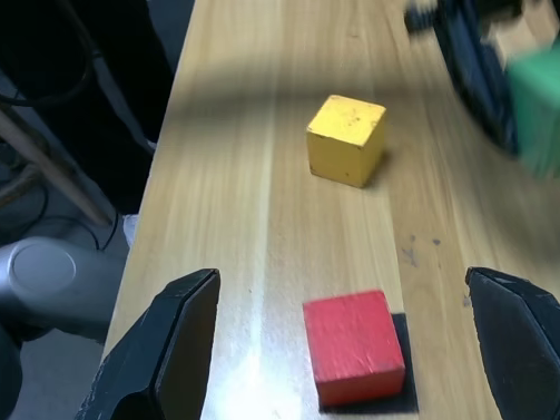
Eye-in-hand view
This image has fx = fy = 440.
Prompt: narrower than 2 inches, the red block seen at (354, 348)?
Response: Yes.

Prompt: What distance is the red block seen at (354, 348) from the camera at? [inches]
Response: Approximately 7.4 inches.

